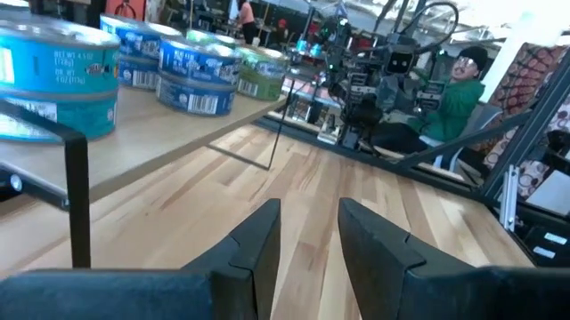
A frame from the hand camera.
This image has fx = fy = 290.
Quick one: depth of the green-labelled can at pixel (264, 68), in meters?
0.416 meters
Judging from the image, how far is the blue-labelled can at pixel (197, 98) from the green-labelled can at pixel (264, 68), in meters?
0.153 meters
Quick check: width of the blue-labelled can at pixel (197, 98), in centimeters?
3.3 centimeters
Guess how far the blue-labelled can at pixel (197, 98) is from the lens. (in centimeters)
29.4 centimeters
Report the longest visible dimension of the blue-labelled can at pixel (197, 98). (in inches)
3.1 inches
